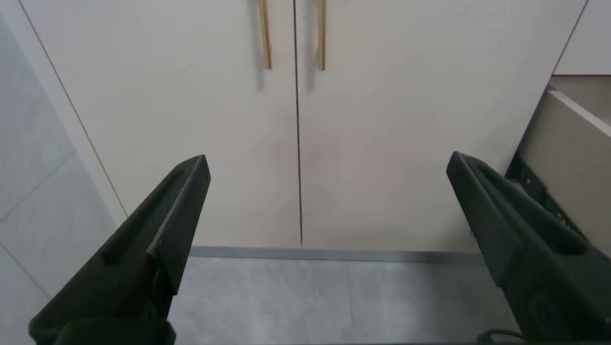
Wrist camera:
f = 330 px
Is distance camera to the surface at (268, 191) smaller than 36 cm? (Y/N)

N

Need the closer of the surface at (229, 227) and the surface at (190, 89) to the camera. Use a full sentence.

Between the surface at (229, 227) and the surface at (190, 89), the one more in the foreground is the surface at (190, 89).

I want to know how far the surface at (551, 178) is from the camera. Use cm. A rough figure will do. Tell me briefly.

The surface at (551, 178) sits 51 cm from the camera.

Looking at this photo, what's the depth of the surface at (32, 122) (cm)? A rough figure will do. Answer in a sentence.

The distance between the camera and the surface at (32, 122) comes out to 53 cm.

So how far away from us is the surface at (8, 70) in this picture (cm)? A rough figure will do. Use a full sentence.

The estimated depth of the surface at (8, 70) from the camera is 49 cm.

Tell me the distance from the viewpoint to the surface at (377, 58). Use cm. A rough figure will do. Answer in a sentence.

The distance between the camera and the surface at (377, 58) comes out to 49 cm.

how far is the surface at (8, 70) from the surface at (377, 58) in real life
Use cm. A rough figure will do. Use a full sentence.

The surface at (377, 58) and the surface at (8, 70) sit about 56 cm from each other.

How far is the surface at (32, 122) from the surface at (190, 89) (cm)? A rough figure will do. Use a full sentence.

The estimated distance from the surface at (190, 89) to the surface at (32, 122) is 26 cm.

